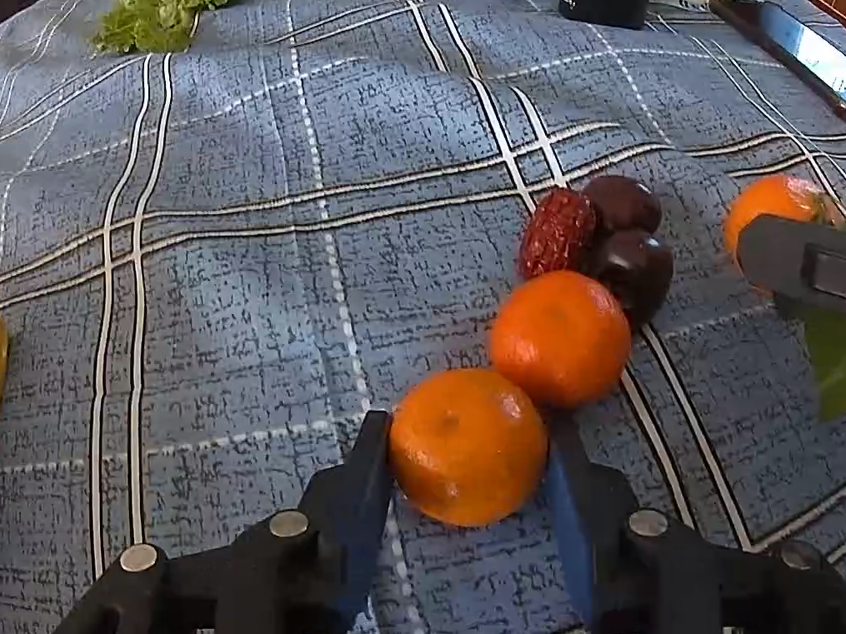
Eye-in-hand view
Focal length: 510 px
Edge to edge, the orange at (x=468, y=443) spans 3.3 centimeters.
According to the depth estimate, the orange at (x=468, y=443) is 10.0 centimeters from the camera.
